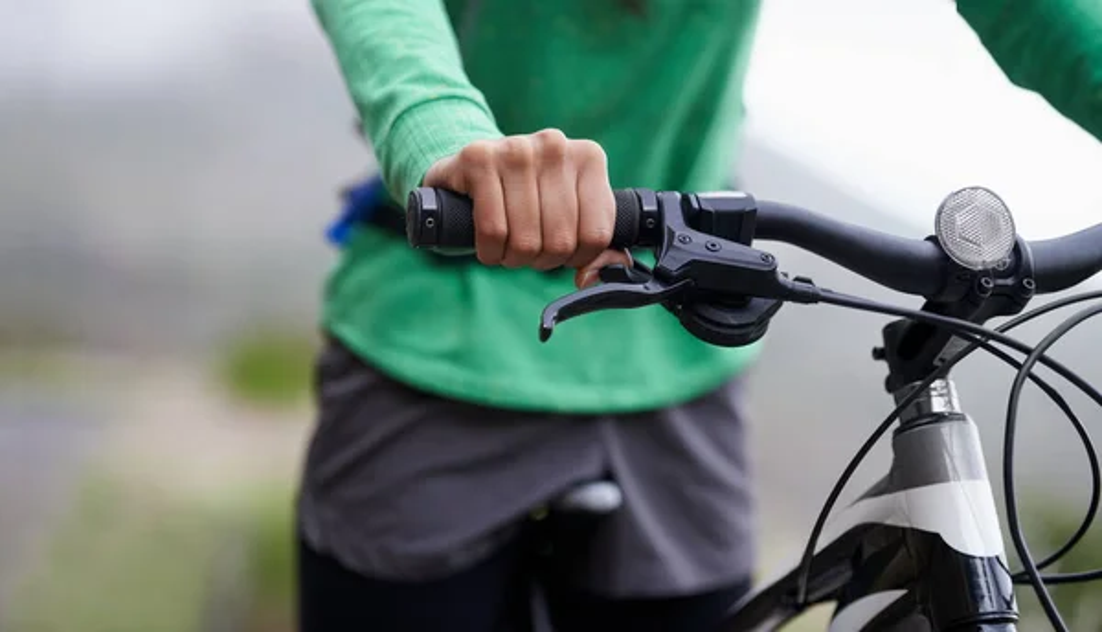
Query: the depth at the black handlebar grip at 458,219?
Result: I'd estimate 989 mm.
Query: What is the real-world size of the gray shorts at 517,463 at its longest?
Result: 369 mm end to end.
Query: What would the black handlebar grip at 458,219 measure tip to tip?
Result: I make the black handlebar grip at 458,219 about 130 mm.
Query: Camera-to-gray shorts at 517,463 range?
Result: Looks like 1450 mm.
